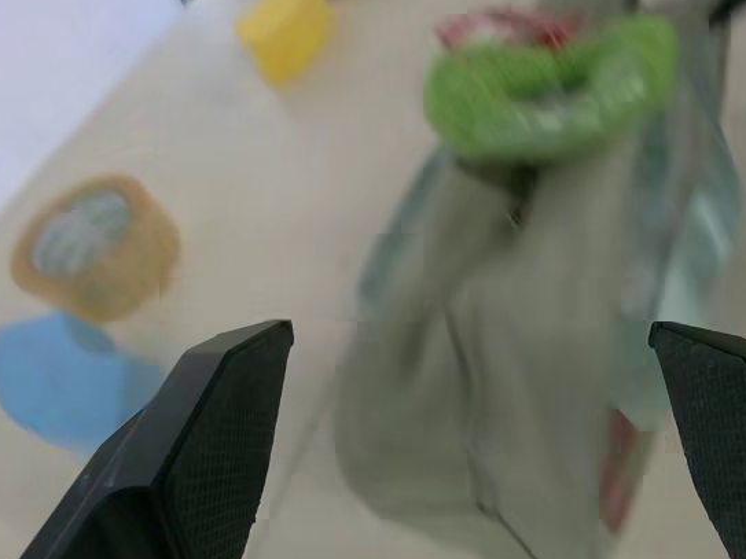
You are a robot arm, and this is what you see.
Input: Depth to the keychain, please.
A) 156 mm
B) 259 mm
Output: A)
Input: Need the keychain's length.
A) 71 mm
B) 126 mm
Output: A)
